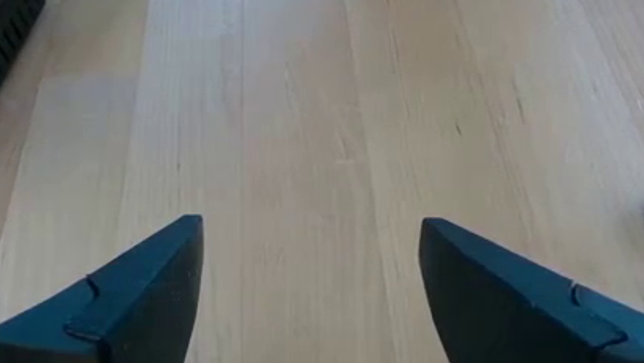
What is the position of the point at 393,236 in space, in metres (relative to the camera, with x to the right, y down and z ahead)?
(0.023, 0.018, 0.178)

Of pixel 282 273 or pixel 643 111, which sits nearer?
pixel 282 273

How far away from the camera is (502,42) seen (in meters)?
0.213

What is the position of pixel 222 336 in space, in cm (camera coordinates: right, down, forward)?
(-3.2, 5.0, 16.5)

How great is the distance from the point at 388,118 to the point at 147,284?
5.60 inches

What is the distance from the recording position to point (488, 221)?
0.587ft

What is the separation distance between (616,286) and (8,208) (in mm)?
213

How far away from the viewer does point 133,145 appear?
19.9 cm

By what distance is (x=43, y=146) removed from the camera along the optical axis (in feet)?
0.658

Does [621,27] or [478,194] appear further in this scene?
[621,27]

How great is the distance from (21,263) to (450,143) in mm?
163

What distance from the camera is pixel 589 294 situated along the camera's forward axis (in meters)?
0.077

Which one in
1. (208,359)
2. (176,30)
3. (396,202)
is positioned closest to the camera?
(208,359)

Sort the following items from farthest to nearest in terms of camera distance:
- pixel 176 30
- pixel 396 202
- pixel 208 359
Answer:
1. pixel 176 30
2. pixel 396 202
3. pixel 208 359

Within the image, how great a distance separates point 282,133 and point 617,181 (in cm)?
11.7

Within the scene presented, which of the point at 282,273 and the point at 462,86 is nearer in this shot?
the point at 282,273

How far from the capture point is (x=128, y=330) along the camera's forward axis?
0.064 m

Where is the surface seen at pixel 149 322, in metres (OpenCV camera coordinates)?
(-0.025, 0.020, 0.071)

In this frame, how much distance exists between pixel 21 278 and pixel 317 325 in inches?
4.23

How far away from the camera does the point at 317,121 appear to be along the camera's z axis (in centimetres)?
20.0

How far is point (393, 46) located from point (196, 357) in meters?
0.141

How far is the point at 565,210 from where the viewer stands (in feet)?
0.589

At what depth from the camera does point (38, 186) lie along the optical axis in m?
0.192
